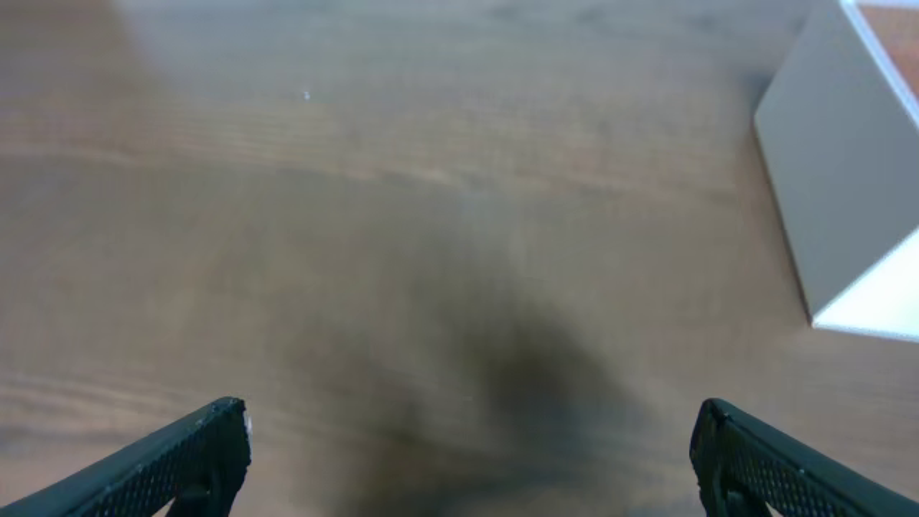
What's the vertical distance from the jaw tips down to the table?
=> 5.2 in
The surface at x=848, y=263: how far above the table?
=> 1.6 in
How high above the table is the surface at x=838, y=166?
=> 2.3 in
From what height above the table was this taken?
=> 9.0 in
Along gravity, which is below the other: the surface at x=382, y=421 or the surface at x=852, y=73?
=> The surface at x=382, y=421
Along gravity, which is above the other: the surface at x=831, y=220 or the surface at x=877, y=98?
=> The surface at x=877, y=98
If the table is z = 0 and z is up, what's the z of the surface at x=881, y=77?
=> 3.9 in
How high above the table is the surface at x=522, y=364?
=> 0.0 in
